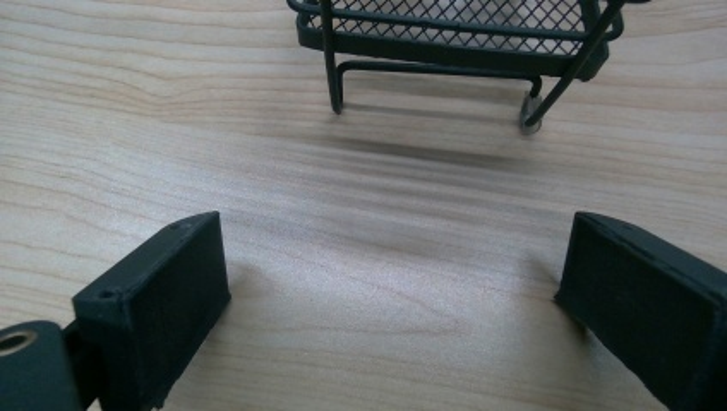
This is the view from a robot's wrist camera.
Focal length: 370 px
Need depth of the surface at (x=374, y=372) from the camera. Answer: 4in
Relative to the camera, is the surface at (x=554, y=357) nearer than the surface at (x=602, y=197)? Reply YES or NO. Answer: YES
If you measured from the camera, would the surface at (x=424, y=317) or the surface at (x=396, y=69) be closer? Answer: the surface at (x=424, y=317)
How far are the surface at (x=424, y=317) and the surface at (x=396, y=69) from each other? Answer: 3in
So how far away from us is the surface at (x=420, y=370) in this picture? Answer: 4in
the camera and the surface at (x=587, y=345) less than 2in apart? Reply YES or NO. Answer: NO
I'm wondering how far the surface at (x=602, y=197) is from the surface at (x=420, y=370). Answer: 3in
